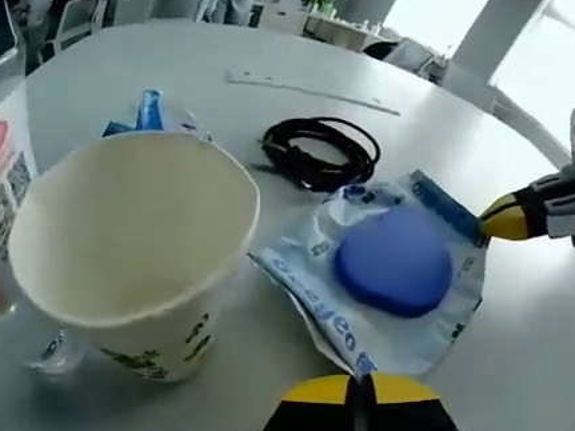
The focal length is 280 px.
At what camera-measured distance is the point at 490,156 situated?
0.483 metres

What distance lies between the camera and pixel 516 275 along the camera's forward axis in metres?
0.213

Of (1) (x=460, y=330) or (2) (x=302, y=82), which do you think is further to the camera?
(2) (x=302, y=82)

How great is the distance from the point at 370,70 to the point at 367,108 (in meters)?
0.374

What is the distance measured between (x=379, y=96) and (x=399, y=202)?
1.145 ft

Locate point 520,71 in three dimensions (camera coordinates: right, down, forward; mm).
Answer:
(2005, -1477, 1704)

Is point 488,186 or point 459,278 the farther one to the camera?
point 488,186

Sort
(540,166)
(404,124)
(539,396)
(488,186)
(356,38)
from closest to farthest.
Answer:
(539,396) → (488,186) → (404,124) → (540,166) → (356,38)

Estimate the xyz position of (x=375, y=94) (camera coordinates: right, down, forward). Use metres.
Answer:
(0.155, -0.238, 0.490)

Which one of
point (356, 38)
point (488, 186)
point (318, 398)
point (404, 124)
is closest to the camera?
point (318, 398)

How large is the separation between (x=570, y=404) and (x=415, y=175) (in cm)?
27.3

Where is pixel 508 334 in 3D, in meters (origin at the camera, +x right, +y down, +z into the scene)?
(0.170, 0.090, 0.156)

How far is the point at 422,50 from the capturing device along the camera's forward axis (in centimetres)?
193.8

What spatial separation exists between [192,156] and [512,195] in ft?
0.851

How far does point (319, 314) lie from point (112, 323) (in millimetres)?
99

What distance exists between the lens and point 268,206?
194 millimetres

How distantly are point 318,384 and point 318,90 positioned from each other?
408 millimetres

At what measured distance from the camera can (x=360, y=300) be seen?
0.484 ft

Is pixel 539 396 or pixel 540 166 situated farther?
pixel 540 166

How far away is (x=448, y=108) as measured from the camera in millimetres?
682

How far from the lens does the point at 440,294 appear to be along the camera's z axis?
0.516ft

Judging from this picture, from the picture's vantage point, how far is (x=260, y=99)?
0.325 m

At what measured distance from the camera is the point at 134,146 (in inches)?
3.32
